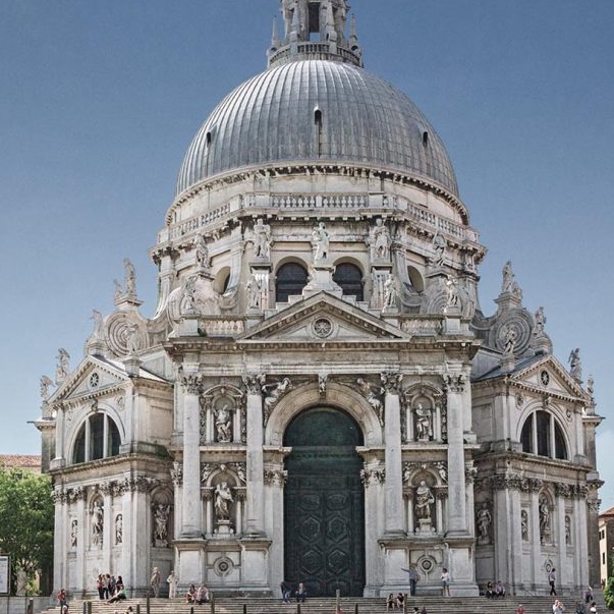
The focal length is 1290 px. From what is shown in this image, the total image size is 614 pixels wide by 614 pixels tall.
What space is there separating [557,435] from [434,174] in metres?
12.2

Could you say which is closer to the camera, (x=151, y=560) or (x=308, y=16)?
(x=151, y=560)

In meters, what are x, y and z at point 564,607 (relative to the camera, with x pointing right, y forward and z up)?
(8.40, 41.70, -9.80)

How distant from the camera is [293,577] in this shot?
42558 millimetres

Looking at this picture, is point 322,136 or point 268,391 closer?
point 268,391

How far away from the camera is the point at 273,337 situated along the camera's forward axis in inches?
1697

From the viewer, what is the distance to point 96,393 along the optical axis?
1890 inches

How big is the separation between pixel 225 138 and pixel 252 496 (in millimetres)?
17757

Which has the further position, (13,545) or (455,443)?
(13,545)

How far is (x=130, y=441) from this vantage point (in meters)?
46.2

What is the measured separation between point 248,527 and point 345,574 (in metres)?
3.77

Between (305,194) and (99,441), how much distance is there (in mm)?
12371

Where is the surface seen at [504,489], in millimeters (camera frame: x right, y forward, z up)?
(7189, 46671, -6634)

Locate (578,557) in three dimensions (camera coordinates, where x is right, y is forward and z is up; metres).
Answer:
(10.55, 49.61, -9.72)

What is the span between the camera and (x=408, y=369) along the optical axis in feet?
142

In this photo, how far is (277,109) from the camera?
2090 inches

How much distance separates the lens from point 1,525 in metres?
53.1

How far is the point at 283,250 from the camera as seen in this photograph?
5006 cm

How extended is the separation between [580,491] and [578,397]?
12.1 ft

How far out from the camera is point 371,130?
5265cm

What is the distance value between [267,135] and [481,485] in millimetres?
16549
